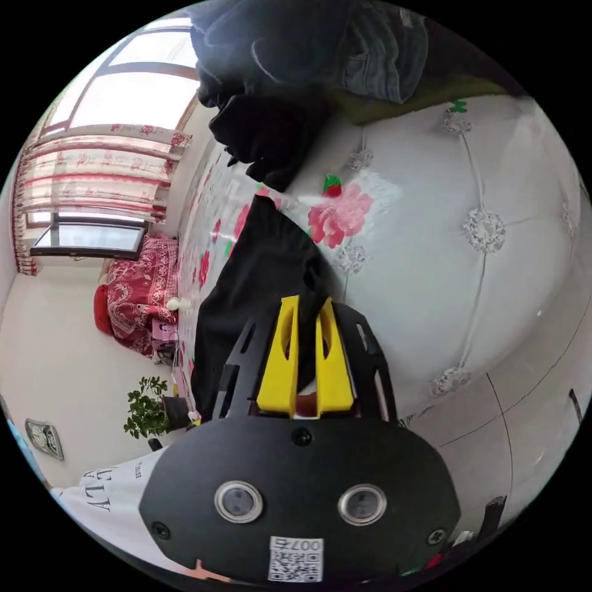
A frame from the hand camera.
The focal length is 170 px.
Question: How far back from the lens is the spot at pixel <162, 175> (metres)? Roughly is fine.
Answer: roughly 1.25m

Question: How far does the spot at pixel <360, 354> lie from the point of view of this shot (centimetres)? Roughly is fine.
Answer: roughly 7cm

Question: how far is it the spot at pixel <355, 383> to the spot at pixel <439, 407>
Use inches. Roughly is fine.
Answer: roughly 5in

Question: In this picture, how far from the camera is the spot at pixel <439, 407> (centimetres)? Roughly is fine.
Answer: roughly 10cm

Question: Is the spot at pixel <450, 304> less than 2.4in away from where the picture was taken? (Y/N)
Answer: N

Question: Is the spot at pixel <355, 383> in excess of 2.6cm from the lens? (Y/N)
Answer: Y

